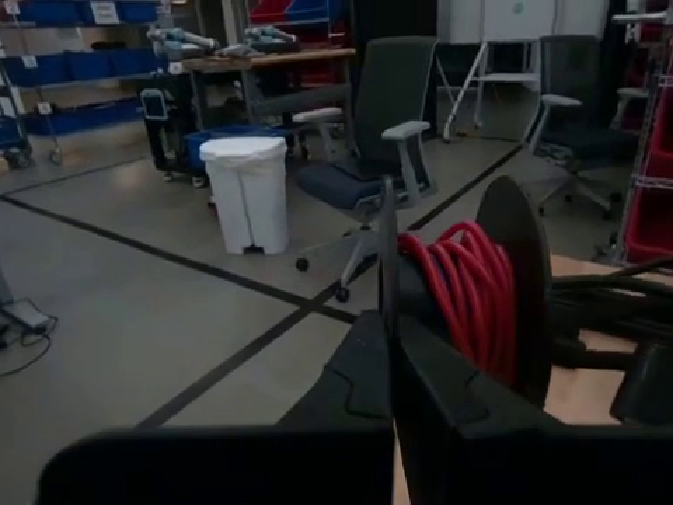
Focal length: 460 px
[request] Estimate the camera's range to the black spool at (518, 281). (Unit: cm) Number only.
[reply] 12.4
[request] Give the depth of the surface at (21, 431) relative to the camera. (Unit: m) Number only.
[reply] 1.518
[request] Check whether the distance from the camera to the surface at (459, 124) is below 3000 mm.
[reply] No.
